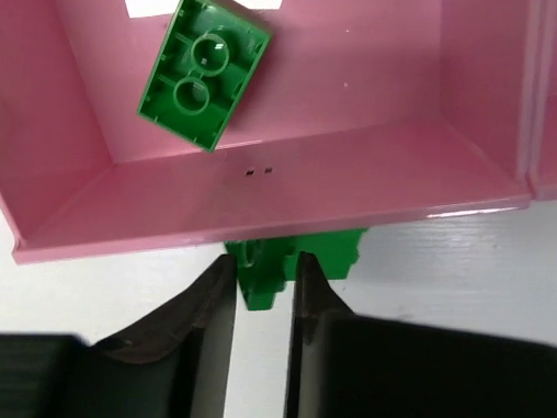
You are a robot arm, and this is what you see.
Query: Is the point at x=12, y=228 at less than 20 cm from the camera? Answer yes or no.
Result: yes
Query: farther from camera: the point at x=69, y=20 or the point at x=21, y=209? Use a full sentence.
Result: Between the point at x=69, y=20 and the point at x=21, y=209, the more distant from the lens is the point at x=69, y=20.
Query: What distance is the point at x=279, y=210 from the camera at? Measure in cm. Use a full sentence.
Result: The camera is separated from the point at x=279, y=210 by 12.4 cm.
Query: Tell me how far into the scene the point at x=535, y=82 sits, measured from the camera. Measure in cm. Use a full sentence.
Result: The point at x=535, y=82 lies at roughly 10.2 cm from the camera.
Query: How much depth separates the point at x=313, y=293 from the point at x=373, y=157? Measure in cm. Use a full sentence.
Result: The difference in camera distance, the point at x=373, y=157 minus the point at x=313, y=293, is 4.2 cm.
